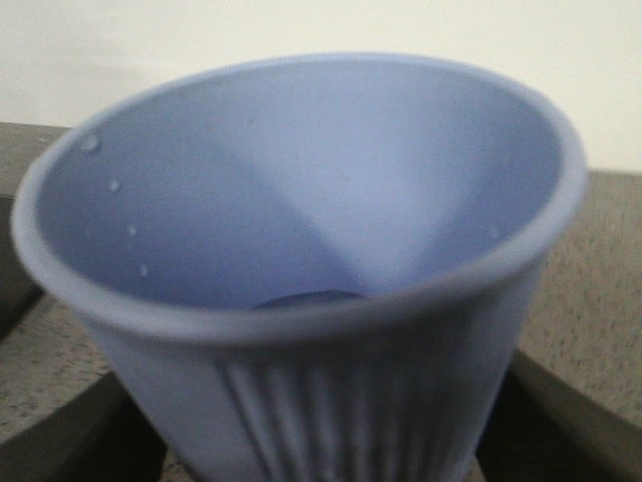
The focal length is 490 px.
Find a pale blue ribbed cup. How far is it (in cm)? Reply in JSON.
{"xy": [413, 185], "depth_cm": 10.9}
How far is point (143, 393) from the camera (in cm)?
6.6
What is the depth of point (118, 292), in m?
0.086
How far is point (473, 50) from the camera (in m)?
0.300
